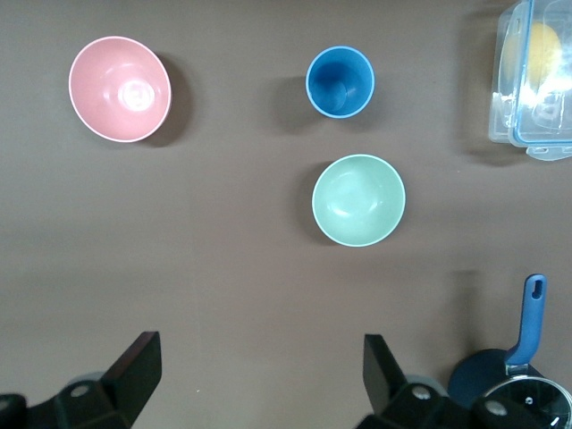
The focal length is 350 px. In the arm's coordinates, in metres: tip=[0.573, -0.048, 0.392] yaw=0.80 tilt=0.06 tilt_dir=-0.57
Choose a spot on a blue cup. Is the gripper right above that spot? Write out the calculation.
Blue cup: at (340, 78)
Spot straight below the gripper: (276, 211)
Gap right in the picture ≈ 0.098 m
Gap up in the picture ≈ 0.197 m
Picture right, in the arm's axes = (cos(yaw), sin(yaw)) = (cos(0.80), sin(0.80)) = (0.697, 0.717)
Picture up, in the arm's axes = (-sin(yaw), cos(yaw)) = (-0.717, 0.697)
Move = gap right × picture right + gap up × picture up = 0.098 × (0.697, 0.717) + 0.197 × (-0.717, 0.697) = (-0.073, 0.208) m
New position = tip + move = (0.573, -0.048) + (-0.073, 0.208) = (0.500, 0.160) m
Distance to move = √((-0.073)² + 0.208²) = 0.220 m
Lined up (within 0.02 m)? 0.220 ≥ 0.02, so no
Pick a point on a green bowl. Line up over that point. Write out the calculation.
Green bowl: at (358, 197)
Spot straight below the gripper: (276, 211)
Gap right in the picture ≈ 0.132 m
Gap up in the picture ≈ 0.021 m
Picture right, in the arm's axes = (cos(yaw), sin(yaw)) = (cos(0.80), sin(0.80)) = (0.697, 0.717)
Picture up, in the arm's axes = (-sin(yaw), cos(yaw)) = (-0.717, 0.697)
Move = gap right × picture right + gap up × picture up = 0.132 × (0.697, 0.717) + 0.021 × (-0.717, 0.697) = (0.077, 0.109) m
New position = tip + move = (0.573, -0.048) + (0.077, 0.109) = (0.650, 0.061) m
Distance to move = √(0.077² + 0.109²) = 0.133 m
Lined up before moving (within 0.02 m)? 0.133 ≥ 0.02, so no
